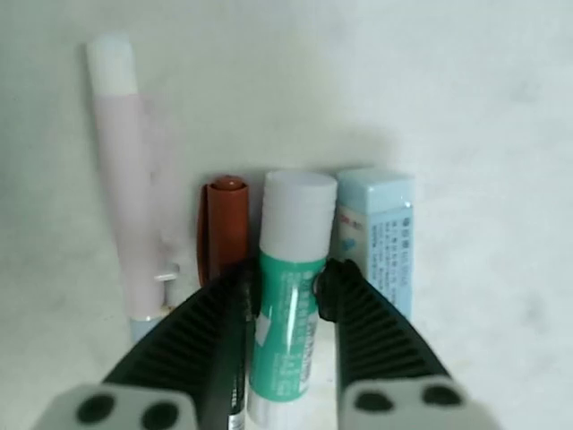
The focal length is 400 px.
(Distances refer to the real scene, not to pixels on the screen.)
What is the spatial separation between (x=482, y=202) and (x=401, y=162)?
0.105 feet

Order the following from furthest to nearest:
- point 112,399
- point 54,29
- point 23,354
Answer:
point 23,354, point 54,29, point 112,399

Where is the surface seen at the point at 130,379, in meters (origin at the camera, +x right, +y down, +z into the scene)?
(-0.033, 0.033, 0.082)

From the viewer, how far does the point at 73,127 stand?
11.3cm

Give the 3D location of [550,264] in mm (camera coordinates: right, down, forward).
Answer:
(93, 18, 147)

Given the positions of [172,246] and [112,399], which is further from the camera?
[172,246]

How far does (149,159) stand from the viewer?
0.115 m

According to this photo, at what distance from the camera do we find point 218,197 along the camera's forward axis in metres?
0.119

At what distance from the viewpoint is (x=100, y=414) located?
7.0 cm

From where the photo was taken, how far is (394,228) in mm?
122

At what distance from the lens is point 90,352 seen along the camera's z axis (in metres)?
0.146

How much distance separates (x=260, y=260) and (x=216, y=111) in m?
0.048

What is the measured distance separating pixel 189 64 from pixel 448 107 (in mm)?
75

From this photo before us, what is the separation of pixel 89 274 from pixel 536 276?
0.515 ft

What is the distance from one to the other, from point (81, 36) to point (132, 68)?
0.015 meters

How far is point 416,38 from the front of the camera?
112 mm

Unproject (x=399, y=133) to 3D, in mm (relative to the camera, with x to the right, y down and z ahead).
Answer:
(32, -25, 122)

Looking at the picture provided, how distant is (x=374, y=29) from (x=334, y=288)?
0.074 metres

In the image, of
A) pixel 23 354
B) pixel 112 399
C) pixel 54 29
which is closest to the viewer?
pixel 112 399

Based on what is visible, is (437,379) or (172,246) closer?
(437,379)

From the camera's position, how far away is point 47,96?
0.109 m

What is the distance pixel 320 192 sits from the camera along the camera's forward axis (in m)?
0.115
